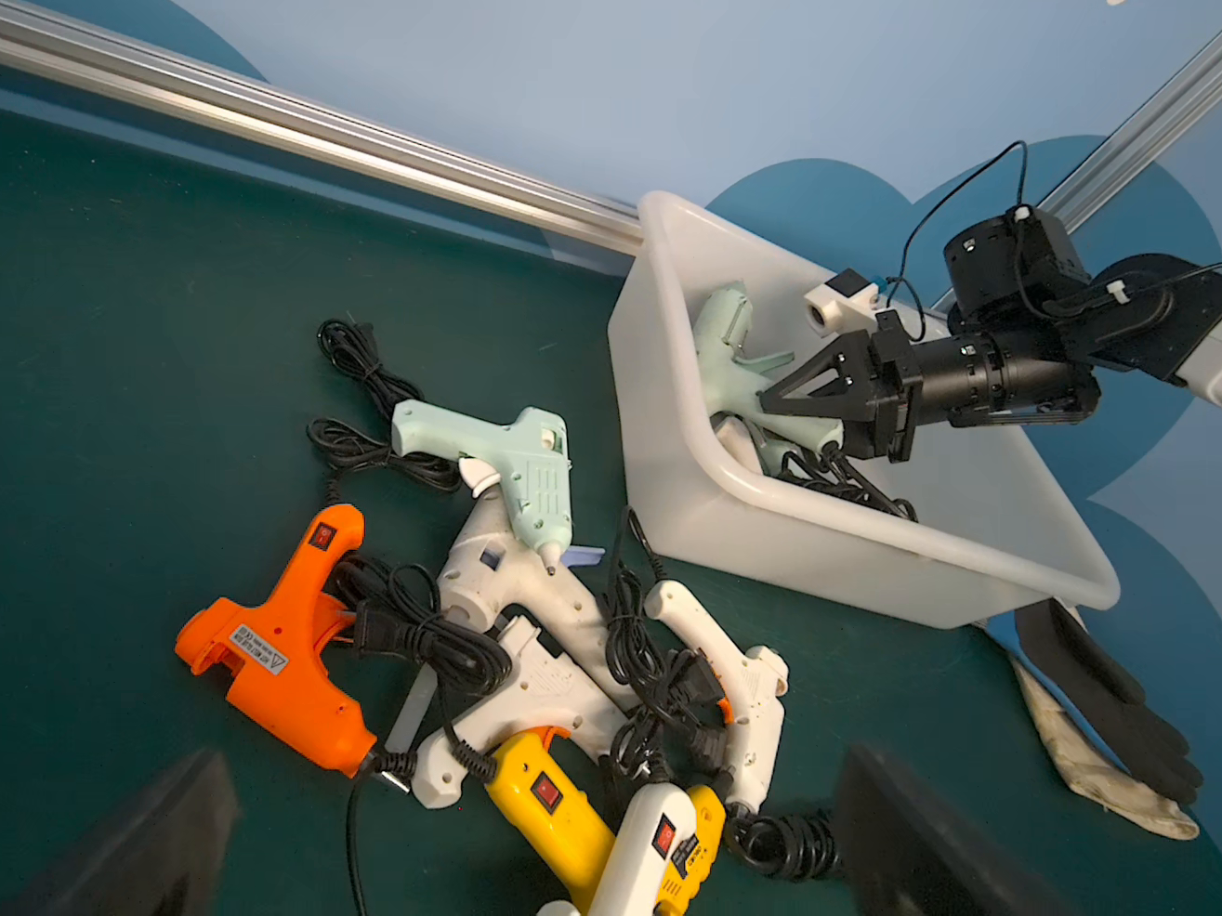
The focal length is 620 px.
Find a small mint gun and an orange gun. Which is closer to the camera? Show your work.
Small mint gun: at (518, 457), depth ≈ 36.0 cm
Orange gun: at (269, 639), depth ≈ 28.4 cm
Comparison: 28.4 < 36.0
Closer: orange gun
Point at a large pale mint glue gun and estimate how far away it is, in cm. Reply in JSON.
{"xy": [734, 375], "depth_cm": 50.1}
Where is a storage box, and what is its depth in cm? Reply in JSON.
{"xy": [722, 530], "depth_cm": 41.4}
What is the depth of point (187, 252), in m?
0.42
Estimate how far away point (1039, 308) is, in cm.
39.8
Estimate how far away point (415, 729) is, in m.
0.29
